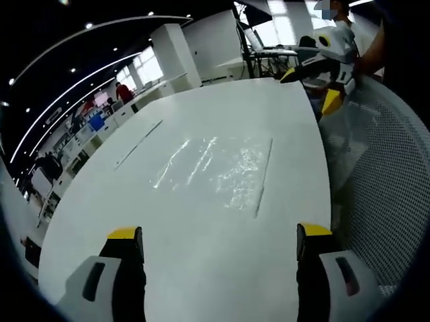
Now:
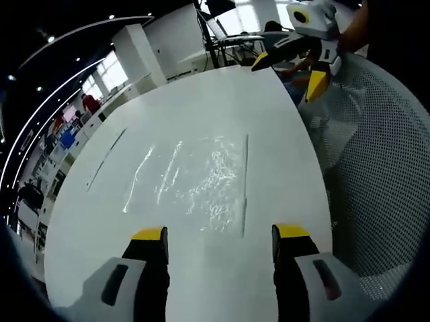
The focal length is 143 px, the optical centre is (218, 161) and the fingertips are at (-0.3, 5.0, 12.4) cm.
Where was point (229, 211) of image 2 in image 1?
[249, 195]
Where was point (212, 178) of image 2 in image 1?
[239, 168]
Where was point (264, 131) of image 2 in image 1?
[286, 138]
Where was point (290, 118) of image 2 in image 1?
[310, 130]
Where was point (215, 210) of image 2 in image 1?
[237, 192]
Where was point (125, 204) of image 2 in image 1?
[157, 181]
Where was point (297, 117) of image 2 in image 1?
[316, 130]
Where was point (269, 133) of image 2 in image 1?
[290, 140]
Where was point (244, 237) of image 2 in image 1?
[258, 216]
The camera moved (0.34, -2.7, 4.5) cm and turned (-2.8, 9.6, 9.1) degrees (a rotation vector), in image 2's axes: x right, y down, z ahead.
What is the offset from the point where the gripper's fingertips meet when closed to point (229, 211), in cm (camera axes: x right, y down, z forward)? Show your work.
Match in image 1: (249, 195)
Lens distortion: small
Corrected for the turn = (249, 195) rotated by (2.8, -9.6, -9.1) degrees = (229, 184)
Disparity in y = 184 - 211 = -27 px
Pixels from centre = 184 - 161 = 23 px
Depth = (focal length * move down - pixels from centre * move ahead) / disparity = (143 * (-2.7) - 23 * 4.5) / (-27) = (-386.1 - 103.5) / (-27) = -489.6 / (-27) = 18.1 cm
Right of the camera ≈ 1.5 cm
Down from the camera ≈ 6.6 cm
Offset = (right, down, depth) - fingertips = (1.5, 6.6, 18.1) - (-0.3, 5.0, 12.4) = (1.8, 1.6, 5.7) cm
Between the fingers? no
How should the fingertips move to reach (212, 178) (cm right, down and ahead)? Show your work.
Match in image 1: (239, 168)
Lens distortion: small
Corrected for the turn = (239, 168) rotated by (2.8, -9.6, -9.1) degrees = (215, 160)
Disparity in y = 160 - 178 = -18 px
Pixels from centre = 160 - 161 = -1 px
Depth = (focal length * move down - pixels from centre * move ahead) / disparity = (143 * (-2.7) - (-1) * 4.5) / (-18) = (-386.1 - (-4.5)) / (-18) = -381.6 / (-18) = 21.2 cm
Right of the camera = (x - centre x) * depth / focal length = (212 - 218) * 21.2 / 143 = -0.9 cm
Down from the camera = (y - centre y) * depth / focal length = (178 - 161) * 21.2 / 143 = 2.5 cm
Offset = (right, down, depth) - fingertips = (-0.9, 2.5, 21.2) - (-0.3, 5.0, 12.4) = (-0.6, -2.5, 8.8) cm
Between the fingers? no
